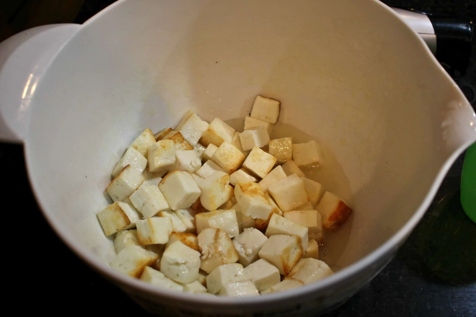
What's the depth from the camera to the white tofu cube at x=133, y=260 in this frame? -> roughly 9.3 inches
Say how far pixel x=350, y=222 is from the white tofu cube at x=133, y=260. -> roughly 5.1 inches
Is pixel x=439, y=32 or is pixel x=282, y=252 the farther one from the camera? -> pixel x=439, y=32
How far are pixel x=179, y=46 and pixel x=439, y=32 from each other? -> roughly 6.7 inches
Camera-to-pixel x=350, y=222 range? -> roughly 11.0 inches
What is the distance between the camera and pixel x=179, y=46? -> roughly 11.7 inches
